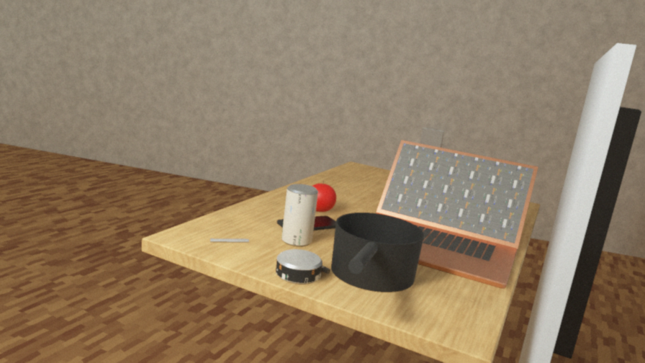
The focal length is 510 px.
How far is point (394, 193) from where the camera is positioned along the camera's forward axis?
4.470 ft

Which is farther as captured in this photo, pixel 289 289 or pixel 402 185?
pixel 402 185

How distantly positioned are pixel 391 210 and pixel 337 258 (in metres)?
0.414

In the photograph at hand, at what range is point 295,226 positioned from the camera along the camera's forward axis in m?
1.077

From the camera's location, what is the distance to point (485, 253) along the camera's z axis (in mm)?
1153

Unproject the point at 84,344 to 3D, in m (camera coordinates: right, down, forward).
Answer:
(-0.975, 0.668, 2.107)

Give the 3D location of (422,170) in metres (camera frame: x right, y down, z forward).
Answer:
(0.265, -0.030, 1.366)

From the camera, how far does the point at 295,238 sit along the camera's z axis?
42.64 inches

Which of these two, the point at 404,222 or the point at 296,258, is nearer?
the point at 296,258

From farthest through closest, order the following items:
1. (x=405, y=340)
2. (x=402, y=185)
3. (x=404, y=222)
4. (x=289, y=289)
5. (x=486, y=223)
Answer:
(x=402, y=185) > (x=486, y=223) > (x=404, y=222) > (x=289, y=289) > (x=405, y=340)

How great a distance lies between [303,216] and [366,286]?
217 millimetres

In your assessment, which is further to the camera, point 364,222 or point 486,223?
point 486,223

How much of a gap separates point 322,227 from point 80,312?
1.645 metres

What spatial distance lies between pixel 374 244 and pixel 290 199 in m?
0.245

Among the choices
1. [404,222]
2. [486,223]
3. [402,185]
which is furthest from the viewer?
[402,185]

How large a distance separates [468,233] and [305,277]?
52.2 centimetres

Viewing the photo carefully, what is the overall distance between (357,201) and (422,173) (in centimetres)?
21.3

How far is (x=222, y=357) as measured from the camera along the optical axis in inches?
84.15

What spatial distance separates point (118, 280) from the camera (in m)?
2.655

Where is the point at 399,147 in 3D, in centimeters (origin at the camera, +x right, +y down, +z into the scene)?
(21.3, -9.4, 141.3)

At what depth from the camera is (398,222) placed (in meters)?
1.057

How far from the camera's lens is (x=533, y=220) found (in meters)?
1.508

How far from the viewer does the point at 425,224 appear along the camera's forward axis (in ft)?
4.281
